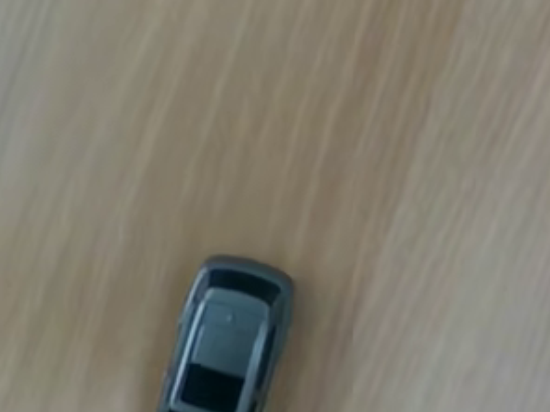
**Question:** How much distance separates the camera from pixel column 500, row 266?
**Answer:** 7.7 in.

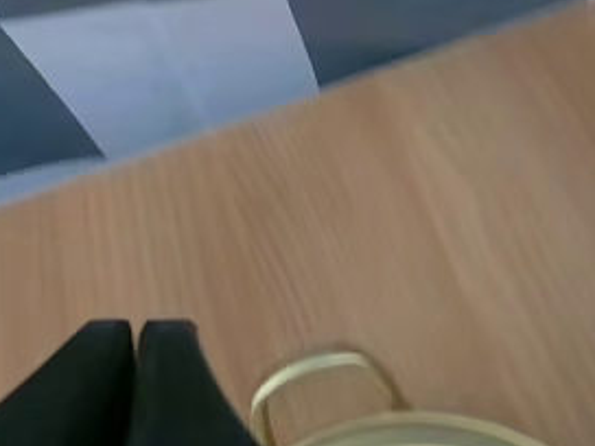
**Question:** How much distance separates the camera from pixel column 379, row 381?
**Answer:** 15.5 in.

